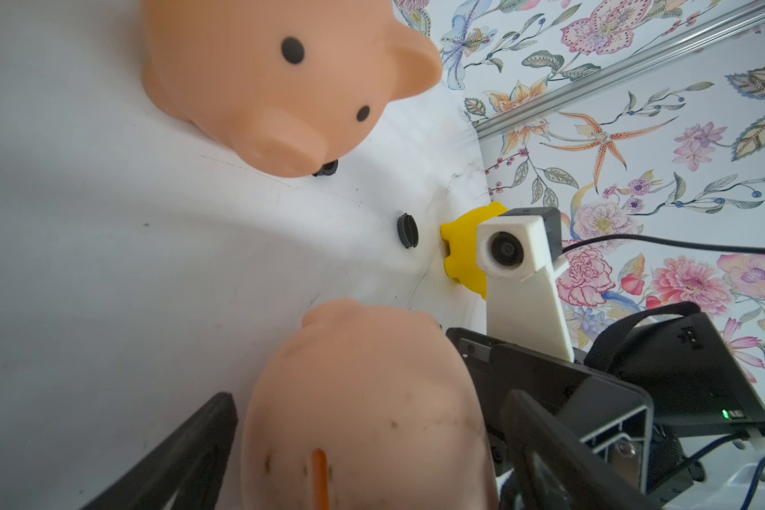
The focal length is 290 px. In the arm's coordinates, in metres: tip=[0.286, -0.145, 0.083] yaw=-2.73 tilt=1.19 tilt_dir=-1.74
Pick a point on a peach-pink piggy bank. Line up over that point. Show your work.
Peach-pink piggy bank: pixel (285, 73)
Where the gripper would land: (372, 409)
Error right in the image ≈ -0.051 m
Error up in the image ≈ 0.093 m
Image right, in the arm's axes = (cos(yaw), sin(yaw)) = (cos(-2.73), sin(-2.73)) = (-0.916, -0.400)
Image up, in the arm's axes = (-sin(yaw), cos(yaw)) = (0.400, -0.916)
Move = error right · image right + error up · image up = -0.051 · (-0.916, -0.400) + 0.093 · (0.400, -0.916) = (0.084, -0.065) m
Target = tip + move = (0.286, -0.145) + (0.084, -0.065) = (0.370, -0.210) m
Distance to move = √(0.084² + (-0.065)²) = 0.106 m
Lined up before the move (within 0.02 m)? 0.106 ≥ 0.02, so no
